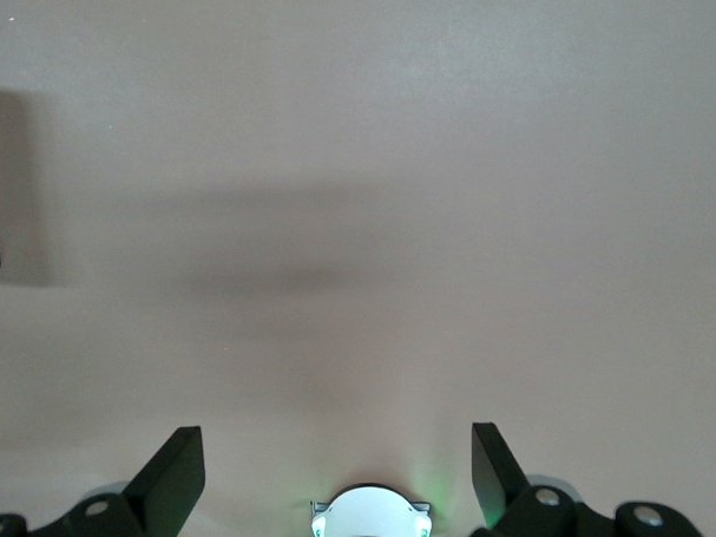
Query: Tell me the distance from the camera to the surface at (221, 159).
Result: around 56.2 centimetres
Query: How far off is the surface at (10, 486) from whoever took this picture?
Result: around 74.3 centimetres
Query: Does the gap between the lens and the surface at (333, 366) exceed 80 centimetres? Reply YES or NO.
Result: NO
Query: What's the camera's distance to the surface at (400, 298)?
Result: around 60.3 centimetres
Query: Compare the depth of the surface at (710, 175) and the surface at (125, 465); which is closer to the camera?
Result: the surface at (710, 175)
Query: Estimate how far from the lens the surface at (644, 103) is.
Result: around 51.1 centimetres
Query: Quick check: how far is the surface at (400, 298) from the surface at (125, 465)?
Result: around 51.1 centimetres
